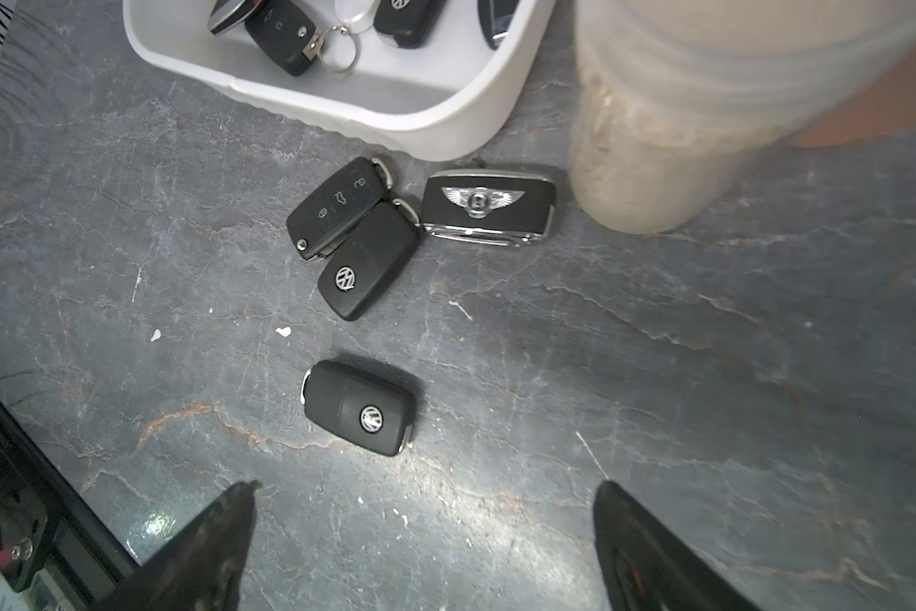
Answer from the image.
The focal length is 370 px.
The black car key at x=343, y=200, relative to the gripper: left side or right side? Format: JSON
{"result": "left"}
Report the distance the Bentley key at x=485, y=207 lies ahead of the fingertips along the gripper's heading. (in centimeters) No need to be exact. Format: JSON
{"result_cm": 11}
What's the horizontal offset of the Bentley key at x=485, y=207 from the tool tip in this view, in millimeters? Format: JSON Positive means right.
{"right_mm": 28}
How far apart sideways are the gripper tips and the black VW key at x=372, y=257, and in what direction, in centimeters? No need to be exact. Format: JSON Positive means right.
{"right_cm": -3}
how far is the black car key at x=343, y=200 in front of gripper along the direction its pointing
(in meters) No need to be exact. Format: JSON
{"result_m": 0.14}
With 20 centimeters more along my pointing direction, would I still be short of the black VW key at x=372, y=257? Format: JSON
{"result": false}
